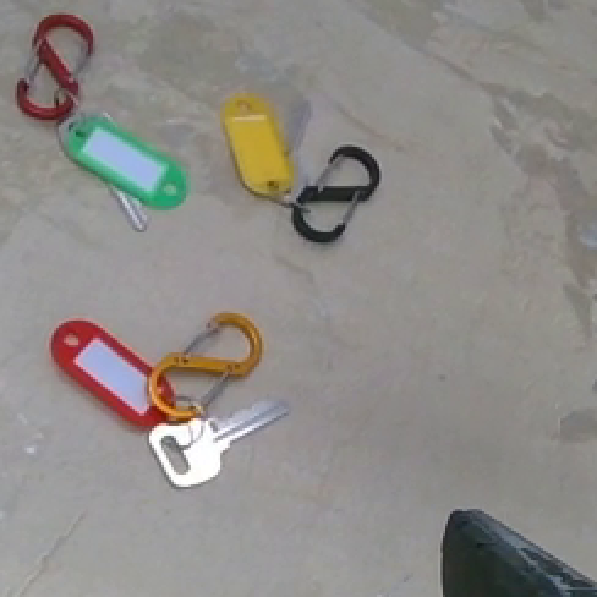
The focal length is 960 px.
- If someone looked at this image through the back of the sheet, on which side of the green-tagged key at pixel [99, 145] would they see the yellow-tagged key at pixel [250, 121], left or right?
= left
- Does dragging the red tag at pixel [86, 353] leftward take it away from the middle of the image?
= yes
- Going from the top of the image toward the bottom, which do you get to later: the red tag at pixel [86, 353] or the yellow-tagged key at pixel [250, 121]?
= the red tag
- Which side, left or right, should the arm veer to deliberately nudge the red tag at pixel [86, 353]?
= left
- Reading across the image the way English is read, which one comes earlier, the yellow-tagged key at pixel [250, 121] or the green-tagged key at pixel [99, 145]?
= the green-tagged key
